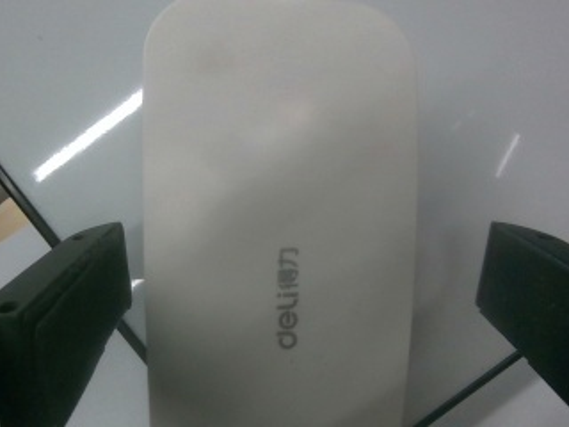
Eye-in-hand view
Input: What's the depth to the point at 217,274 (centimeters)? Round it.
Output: 10 cm
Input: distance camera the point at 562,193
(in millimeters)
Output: 129 mm
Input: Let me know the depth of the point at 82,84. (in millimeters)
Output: 99 mm
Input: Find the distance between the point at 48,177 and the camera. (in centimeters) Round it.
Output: 10 cm
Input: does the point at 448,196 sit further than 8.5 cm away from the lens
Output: yep
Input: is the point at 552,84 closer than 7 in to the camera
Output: yep
